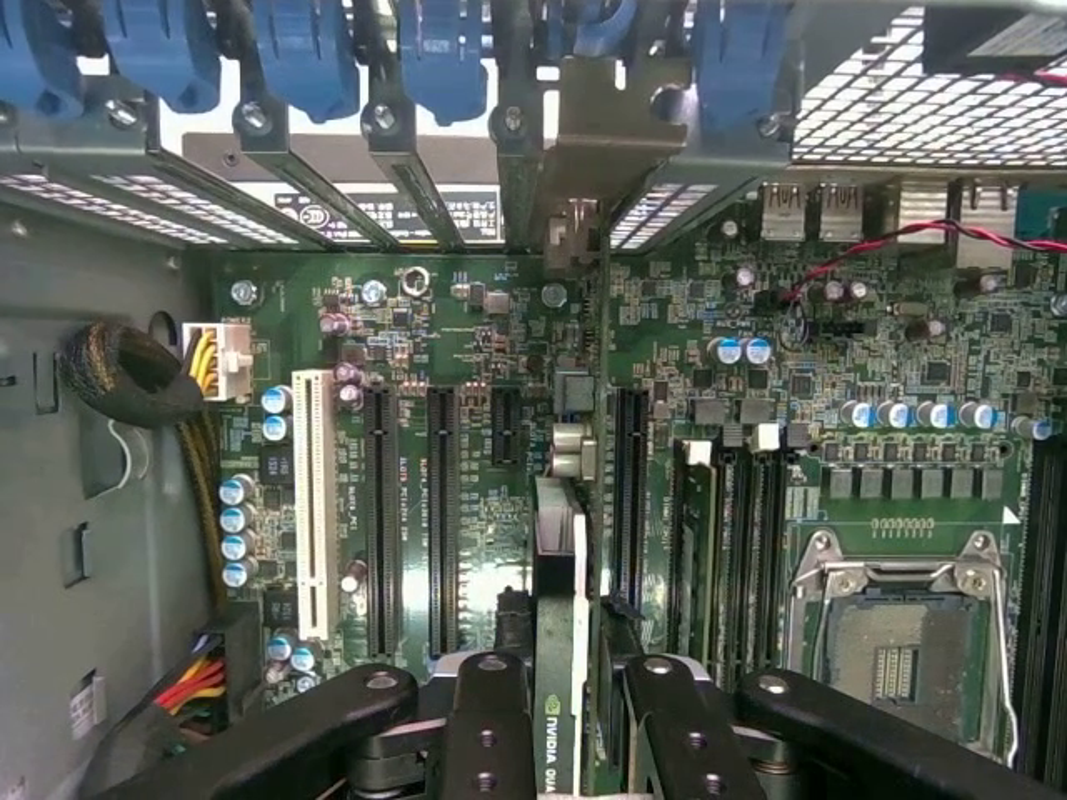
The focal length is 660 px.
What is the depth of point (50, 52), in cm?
9.2
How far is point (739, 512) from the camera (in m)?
0.219
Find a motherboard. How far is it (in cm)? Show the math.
Location: (797, 474)
Opposite edges: (222, 432), (1029, 495)
Size in the image = √((1029 − 222)² + (495 − 432)²) = 809 px
True size ≈ 27.4 cm
Distance = focal length × true size ÷ size in the image = 660 × 27.4 ÷ 809 = 22.4 cm
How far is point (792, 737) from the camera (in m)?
0.090
